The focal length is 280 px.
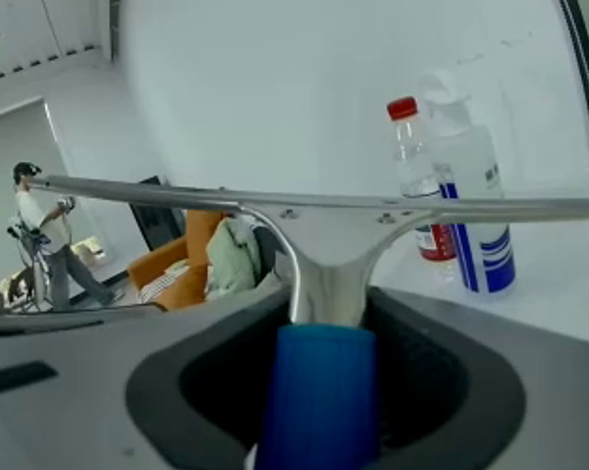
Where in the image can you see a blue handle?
(314,421)

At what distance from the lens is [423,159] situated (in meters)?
0.27

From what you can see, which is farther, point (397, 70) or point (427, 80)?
point (397, 70)

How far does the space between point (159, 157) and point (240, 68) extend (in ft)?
8.39

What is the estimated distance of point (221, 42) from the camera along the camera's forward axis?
788 mm

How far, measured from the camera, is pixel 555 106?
0.791 feet

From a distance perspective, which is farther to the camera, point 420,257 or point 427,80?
point 420,257

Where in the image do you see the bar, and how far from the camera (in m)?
(342,210), 0.123 m

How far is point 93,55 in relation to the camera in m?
2.84

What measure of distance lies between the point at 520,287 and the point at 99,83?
14.180 feet

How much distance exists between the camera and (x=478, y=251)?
0.819 ft

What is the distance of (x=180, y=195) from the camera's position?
14.1 cm

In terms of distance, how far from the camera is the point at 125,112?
10.418 feet

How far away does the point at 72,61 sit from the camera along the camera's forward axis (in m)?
2.74

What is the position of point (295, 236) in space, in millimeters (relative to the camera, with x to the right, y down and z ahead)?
(0, 1, 111)

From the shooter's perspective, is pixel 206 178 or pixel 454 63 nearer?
pixel 454 63

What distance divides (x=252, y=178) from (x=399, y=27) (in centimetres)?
84.6

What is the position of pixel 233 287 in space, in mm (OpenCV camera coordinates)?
(-237, 209, 1144)

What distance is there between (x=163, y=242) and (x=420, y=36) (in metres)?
3.28
